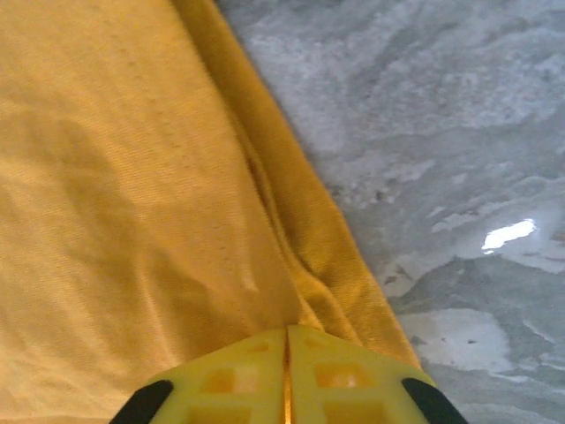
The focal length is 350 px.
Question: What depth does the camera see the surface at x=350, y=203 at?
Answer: Approx. 83 mm

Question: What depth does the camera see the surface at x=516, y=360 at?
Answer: Approx. 87 mm

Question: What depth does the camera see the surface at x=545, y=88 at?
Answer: Approx. 65 mm

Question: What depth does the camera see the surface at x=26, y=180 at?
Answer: Approx. 97 mm

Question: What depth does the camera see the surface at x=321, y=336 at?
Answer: Approx. 80 mm

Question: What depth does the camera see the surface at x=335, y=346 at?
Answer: Approx. 75 mm

